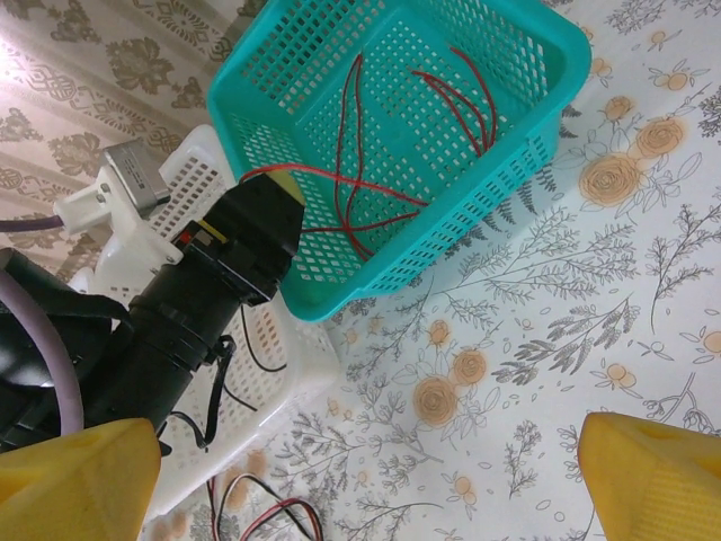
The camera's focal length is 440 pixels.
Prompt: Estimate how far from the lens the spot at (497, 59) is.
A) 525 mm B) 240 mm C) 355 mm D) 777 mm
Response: C

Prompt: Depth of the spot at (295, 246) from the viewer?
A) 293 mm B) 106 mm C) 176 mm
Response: A

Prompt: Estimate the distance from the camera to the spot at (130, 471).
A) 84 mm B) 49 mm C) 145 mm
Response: A

